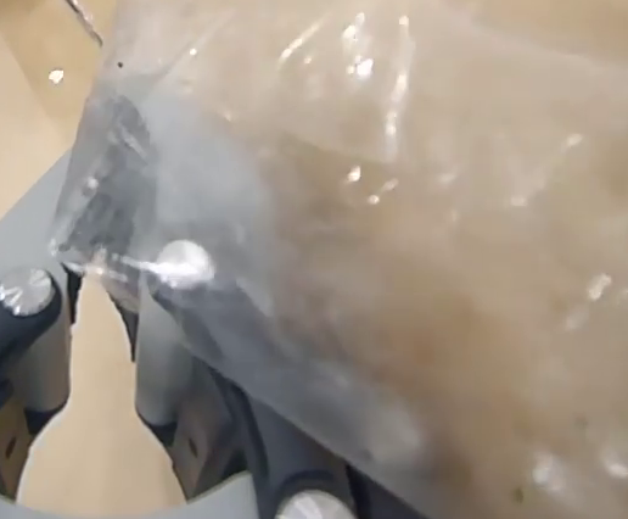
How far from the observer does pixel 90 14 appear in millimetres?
149

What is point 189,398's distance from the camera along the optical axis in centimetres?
8.4

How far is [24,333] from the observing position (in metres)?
0.077

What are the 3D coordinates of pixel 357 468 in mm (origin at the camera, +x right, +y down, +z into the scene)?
(4, 24, 76)

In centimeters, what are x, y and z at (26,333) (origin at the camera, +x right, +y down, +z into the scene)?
(-4.0, 1.2, 7.7)

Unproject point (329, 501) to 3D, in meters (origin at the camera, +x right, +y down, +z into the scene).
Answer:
(0.001, 0.024, 0.066)

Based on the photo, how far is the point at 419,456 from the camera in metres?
0.078

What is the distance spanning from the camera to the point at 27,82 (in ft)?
0.566

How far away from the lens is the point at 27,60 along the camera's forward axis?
0.173m

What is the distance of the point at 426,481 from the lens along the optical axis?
7.8 cm

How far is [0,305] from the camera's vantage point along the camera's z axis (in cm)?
7.8

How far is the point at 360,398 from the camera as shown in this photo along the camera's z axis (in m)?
0.078
